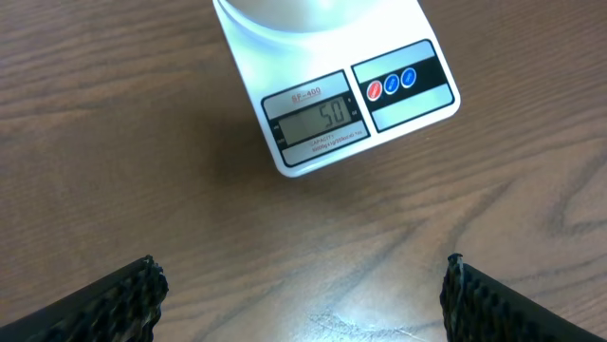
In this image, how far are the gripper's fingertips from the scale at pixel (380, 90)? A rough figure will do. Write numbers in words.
eighteen centimetres
